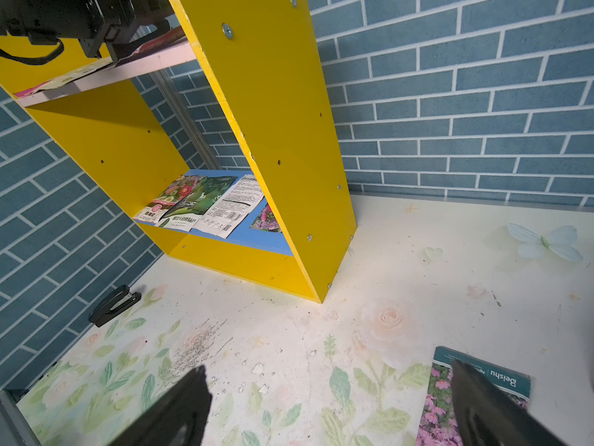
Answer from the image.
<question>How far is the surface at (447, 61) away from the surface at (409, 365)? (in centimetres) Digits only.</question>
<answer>47.9</answer>
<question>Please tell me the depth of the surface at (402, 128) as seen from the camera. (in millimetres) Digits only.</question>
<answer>539</answer>
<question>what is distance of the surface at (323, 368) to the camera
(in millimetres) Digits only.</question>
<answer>397</answer>
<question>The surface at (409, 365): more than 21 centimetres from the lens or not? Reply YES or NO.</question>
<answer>YES.</answer>
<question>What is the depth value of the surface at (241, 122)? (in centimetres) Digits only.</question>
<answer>27.5</answer>
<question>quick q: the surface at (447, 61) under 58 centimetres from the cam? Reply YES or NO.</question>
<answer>YES.</answer>
